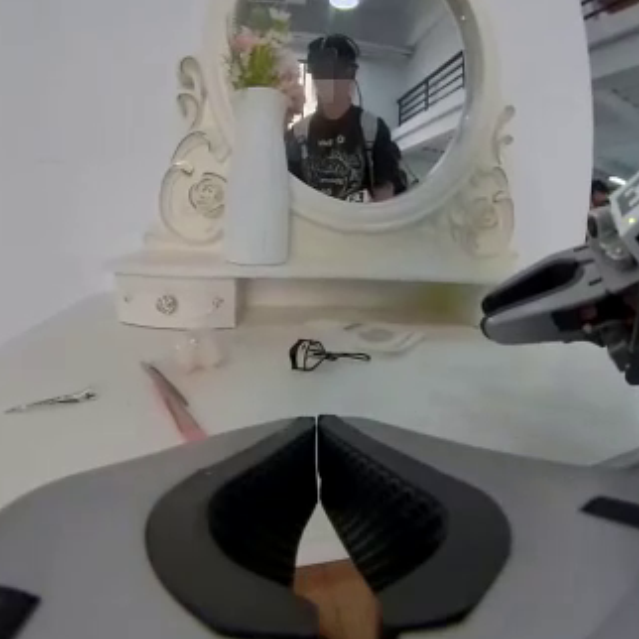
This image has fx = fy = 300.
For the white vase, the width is 3.1 inches.
